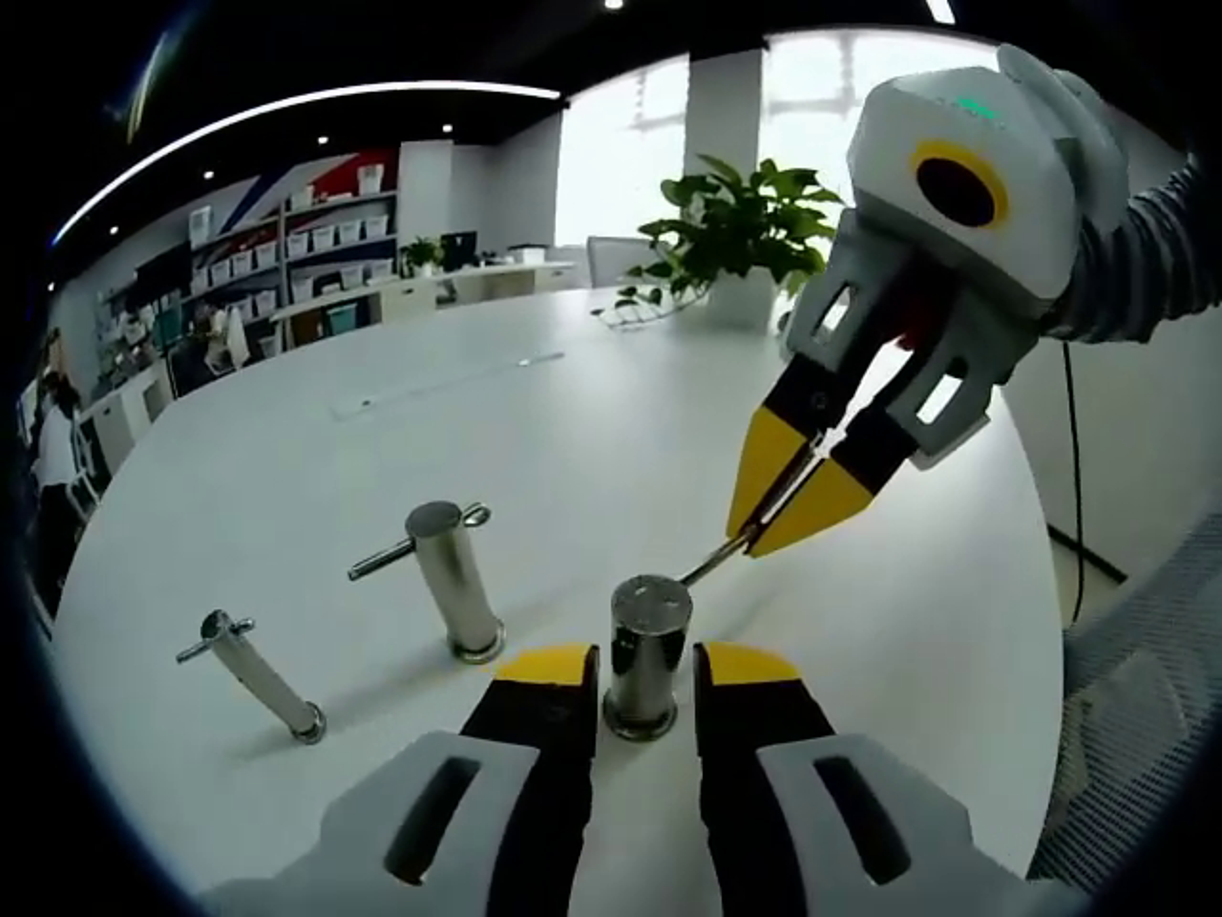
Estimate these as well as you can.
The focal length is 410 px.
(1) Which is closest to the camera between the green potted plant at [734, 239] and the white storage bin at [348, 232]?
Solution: the green potted plant
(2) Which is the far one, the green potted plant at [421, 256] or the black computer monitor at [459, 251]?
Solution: the black computer monitor
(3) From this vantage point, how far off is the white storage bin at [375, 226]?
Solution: around 330.4 cm
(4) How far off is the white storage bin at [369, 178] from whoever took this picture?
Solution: around 298.2 cm
